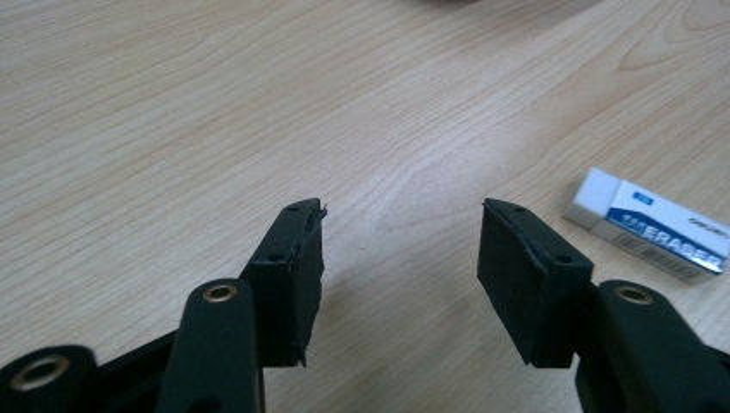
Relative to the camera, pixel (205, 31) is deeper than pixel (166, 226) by 0.051 m.
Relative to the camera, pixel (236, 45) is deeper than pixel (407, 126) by 0.026 m.
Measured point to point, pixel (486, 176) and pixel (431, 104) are 0.040 m apart.
